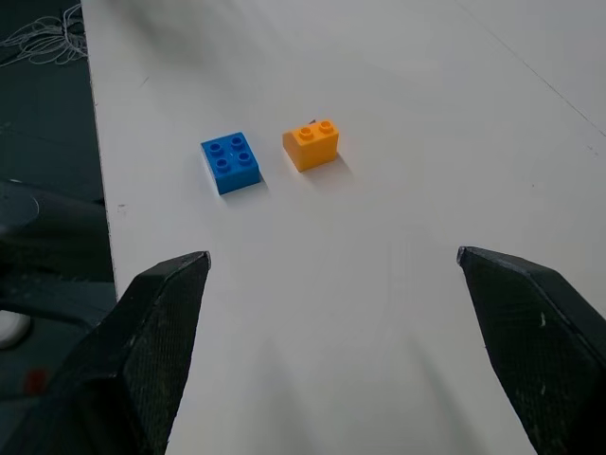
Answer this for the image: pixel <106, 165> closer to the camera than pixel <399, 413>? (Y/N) N
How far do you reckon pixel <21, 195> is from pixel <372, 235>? 38.4 cm
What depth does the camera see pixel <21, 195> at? 39.8 cm
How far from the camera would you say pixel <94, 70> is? 32.5 cm
